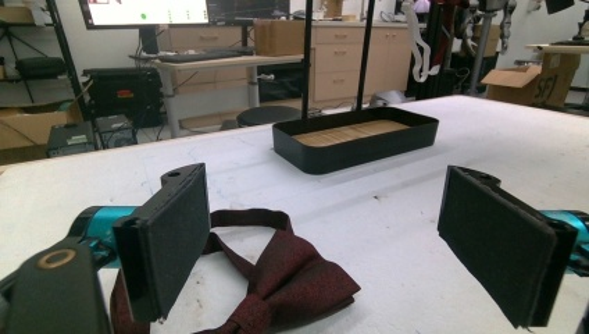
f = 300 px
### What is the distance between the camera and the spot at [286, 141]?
Close to 0.33 m.

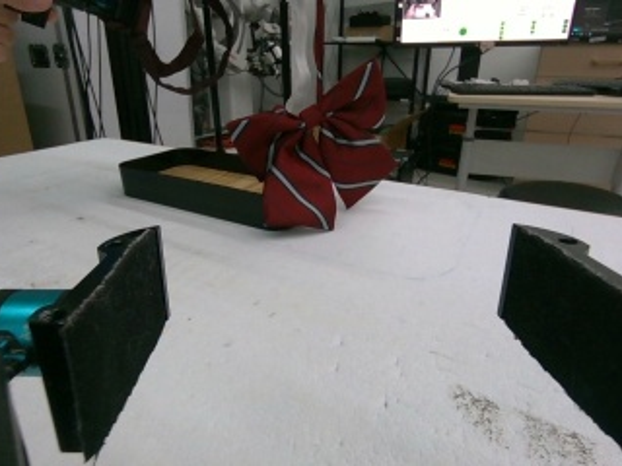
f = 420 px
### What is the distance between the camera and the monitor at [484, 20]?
Close to 1.53 m.

